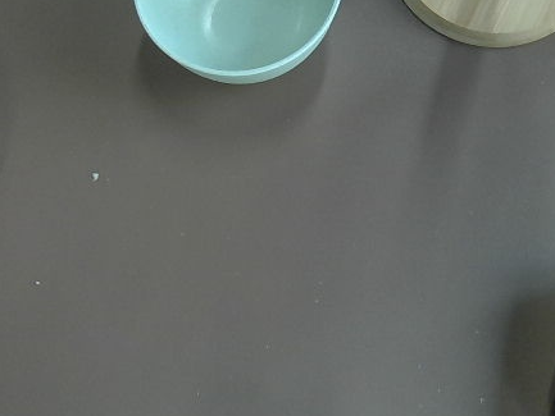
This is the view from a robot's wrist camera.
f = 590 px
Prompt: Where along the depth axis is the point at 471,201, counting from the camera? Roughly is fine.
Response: 0.40 m or so.

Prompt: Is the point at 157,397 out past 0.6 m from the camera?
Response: no

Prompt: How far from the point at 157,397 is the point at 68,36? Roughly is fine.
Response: About 0.27 m, straight-line.

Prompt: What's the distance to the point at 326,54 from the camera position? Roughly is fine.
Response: Depth: 0.43 m.

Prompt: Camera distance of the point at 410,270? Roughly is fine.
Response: Looks like 0.39 m.

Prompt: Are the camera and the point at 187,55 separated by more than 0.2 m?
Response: yes

